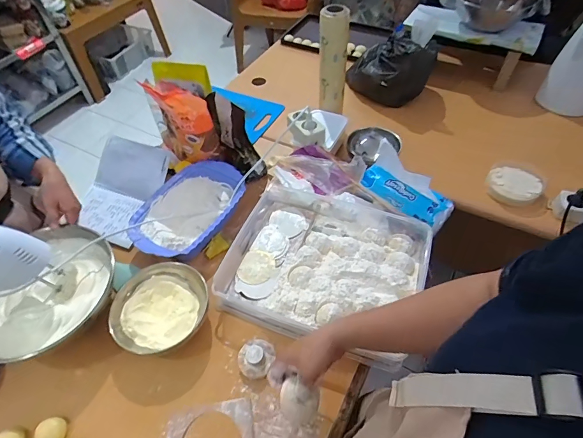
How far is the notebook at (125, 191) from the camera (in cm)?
86.8
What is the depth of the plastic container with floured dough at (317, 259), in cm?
72.3
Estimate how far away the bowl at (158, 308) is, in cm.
66.8
